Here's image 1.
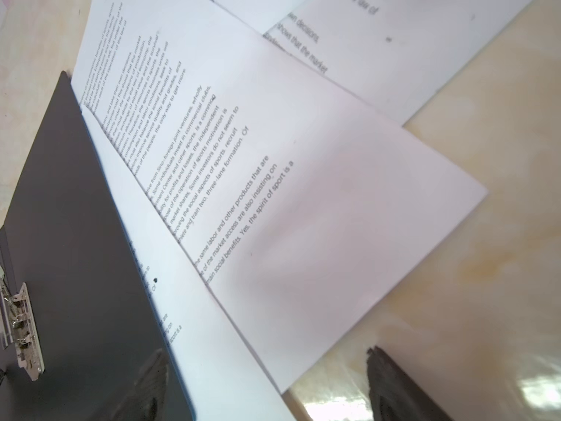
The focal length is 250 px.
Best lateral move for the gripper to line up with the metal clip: left.
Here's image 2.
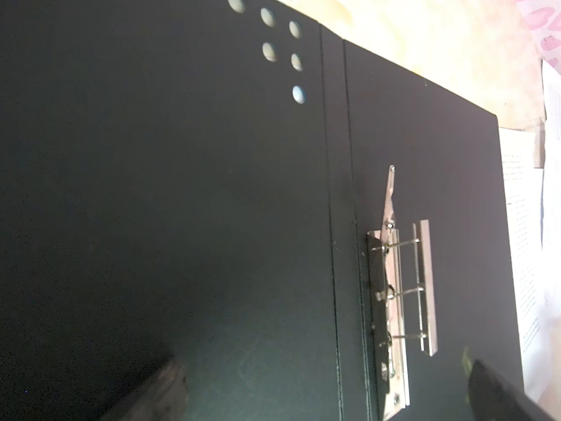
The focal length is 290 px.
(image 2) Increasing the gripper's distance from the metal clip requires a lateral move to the left.
